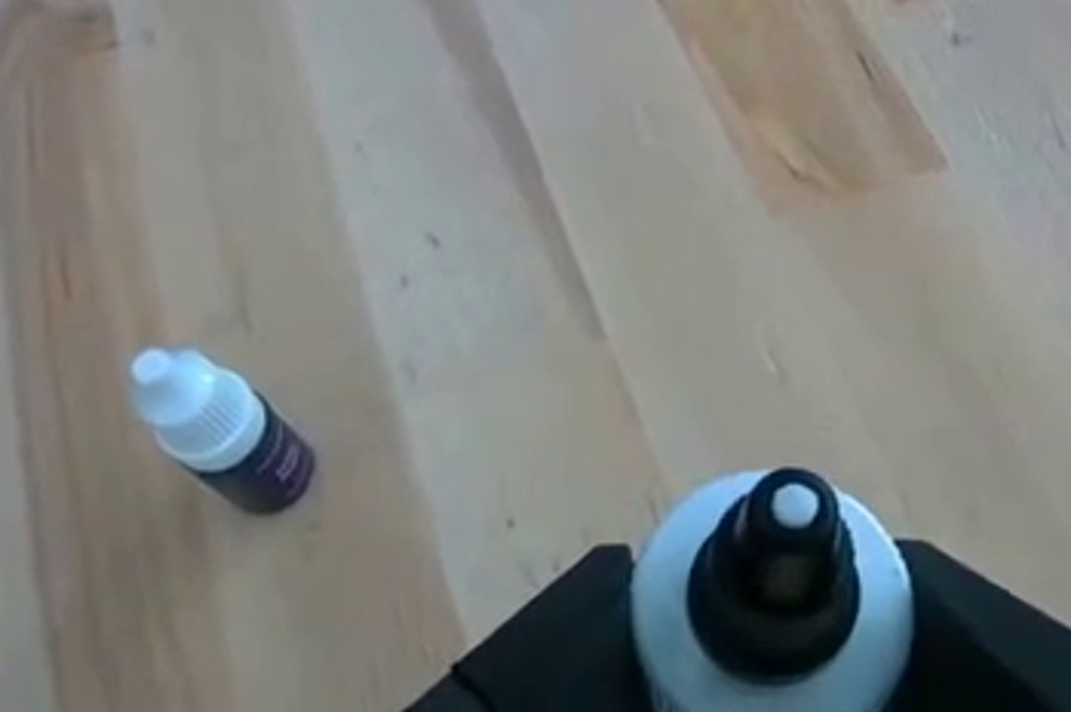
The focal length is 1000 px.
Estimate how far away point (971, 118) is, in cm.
23.1
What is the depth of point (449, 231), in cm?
22.5
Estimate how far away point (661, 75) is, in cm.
24.1
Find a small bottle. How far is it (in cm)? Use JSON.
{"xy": [216, 421], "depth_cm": 17.0}
